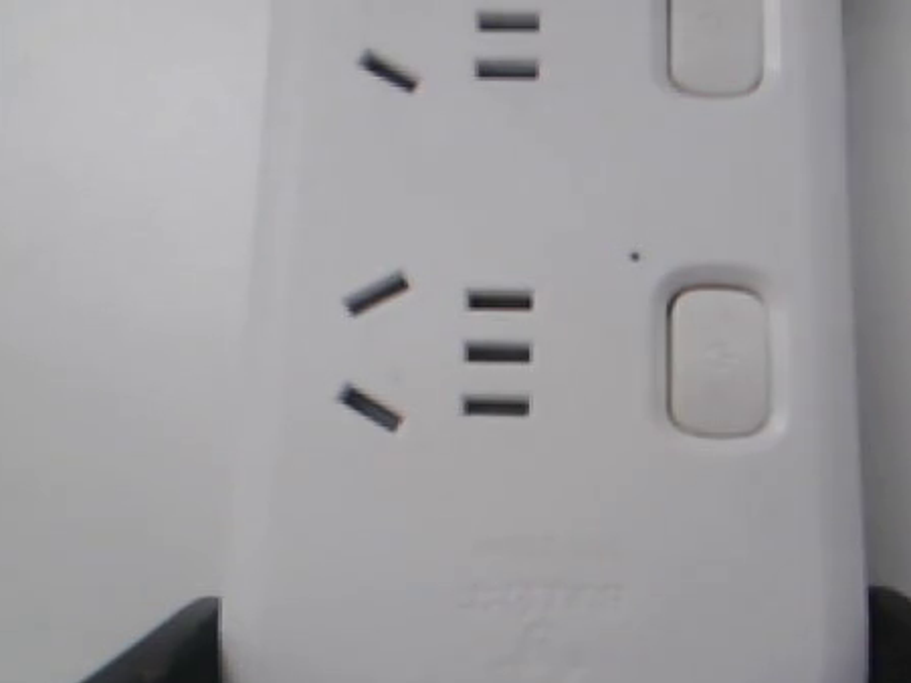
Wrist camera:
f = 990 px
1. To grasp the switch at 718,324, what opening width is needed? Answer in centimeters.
1.1
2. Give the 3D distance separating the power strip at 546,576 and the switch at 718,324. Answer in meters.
0.034
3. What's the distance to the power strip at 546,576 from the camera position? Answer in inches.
4.1
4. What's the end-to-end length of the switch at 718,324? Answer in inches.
0.7
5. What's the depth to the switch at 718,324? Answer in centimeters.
11.2
